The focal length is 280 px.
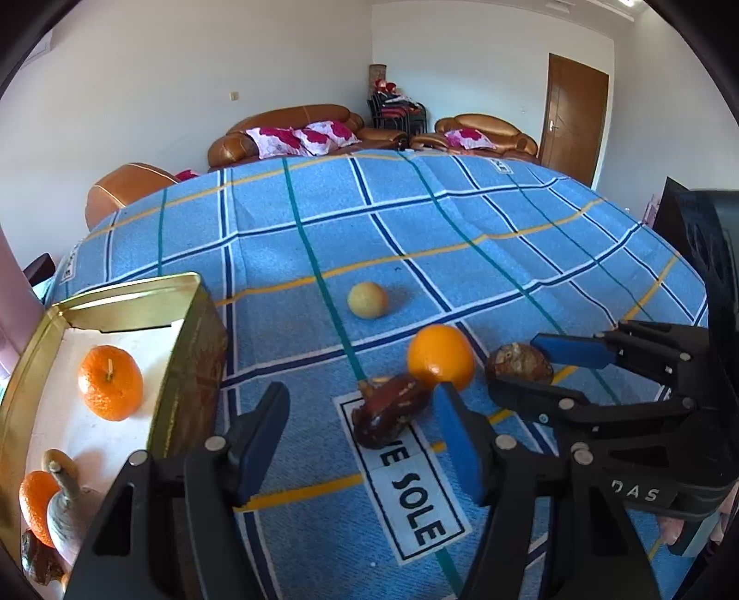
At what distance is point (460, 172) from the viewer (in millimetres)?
326

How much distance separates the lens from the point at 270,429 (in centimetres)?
8.7

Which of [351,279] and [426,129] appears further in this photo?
[426,129]

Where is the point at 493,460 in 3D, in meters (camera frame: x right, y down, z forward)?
(0.038, 0.042, 0.067)

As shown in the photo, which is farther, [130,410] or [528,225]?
[528,225]

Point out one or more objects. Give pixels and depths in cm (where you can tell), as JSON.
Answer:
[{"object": "brown stemmed fruit", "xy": [520, 363], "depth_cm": 13.3}, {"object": "printed label", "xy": [411, 471], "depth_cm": 12.0}, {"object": "wooden door", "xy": [575, 118]}, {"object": "dark brown fruit", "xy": [390, 411], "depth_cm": 11.3}, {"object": "gold tin", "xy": [196, 365], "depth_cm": 12.9}, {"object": "pale yellow round fruit", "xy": [367, 300], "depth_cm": 18.7}]

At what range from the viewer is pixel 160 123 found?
1431mm

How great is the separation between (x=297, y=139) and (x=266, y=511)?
256.0 cm

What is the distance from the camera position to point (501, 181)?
0.332m

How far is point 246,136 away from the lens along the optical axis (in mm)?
1903

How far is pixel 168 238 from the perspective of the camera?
0.798ft

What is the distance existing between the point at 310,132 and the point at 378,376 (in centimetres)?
267.5

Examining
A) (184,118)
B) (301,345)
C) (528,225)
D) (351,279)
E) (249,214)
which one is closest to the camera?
(301,345)

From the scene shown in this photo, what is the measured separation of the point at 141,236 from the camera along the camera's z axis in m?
0.237

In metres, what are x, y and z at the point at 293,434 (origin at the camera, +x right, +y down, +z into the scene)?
(-0.035, 0.061, 0.134)

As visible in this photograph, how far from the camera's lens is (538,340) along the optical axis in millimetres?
153

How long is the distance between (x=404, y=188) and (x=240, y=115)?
2.750m

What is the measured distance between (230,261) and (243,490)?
0.741ft
